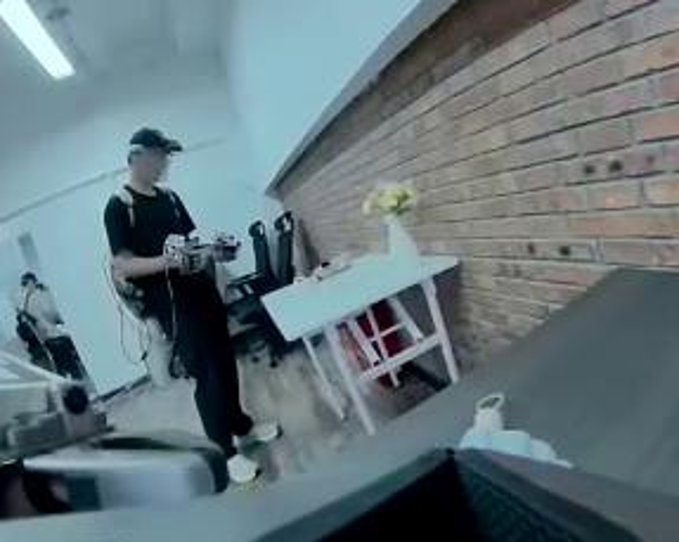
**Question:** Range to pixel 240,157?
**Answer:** 3.97 meters

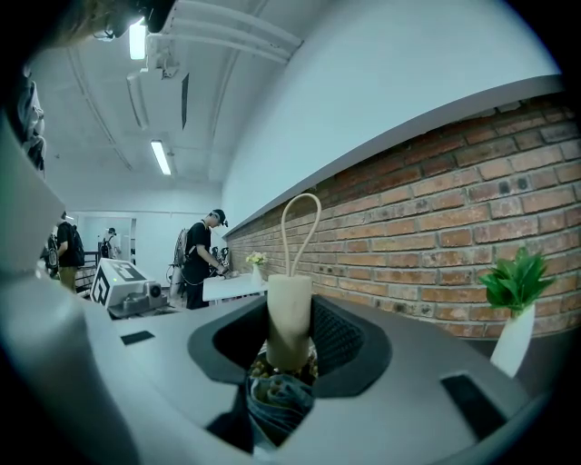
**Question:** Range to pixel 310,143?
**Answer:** 0.63 meters

